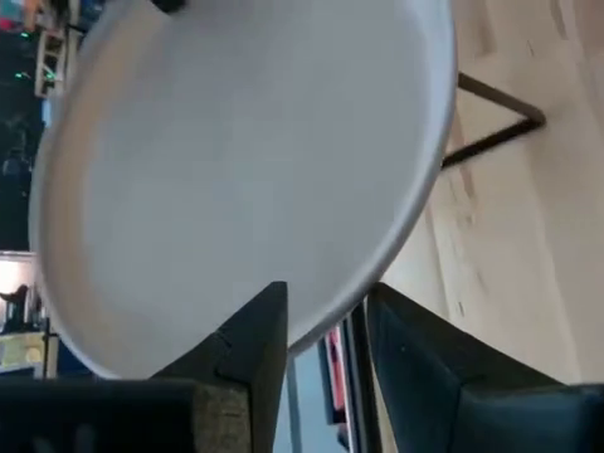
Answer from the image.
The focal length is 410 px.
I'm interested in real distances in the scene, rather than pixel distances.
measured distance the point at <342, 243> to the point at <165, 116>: 113 millimetres
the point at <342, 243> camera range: 122 millimetres
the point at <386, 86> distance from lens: 124 millimetres
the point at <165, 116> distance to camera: 185 millimetres
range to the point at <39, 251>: 181 millimetres
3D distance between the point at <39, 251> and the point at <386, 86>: 164 millimetres
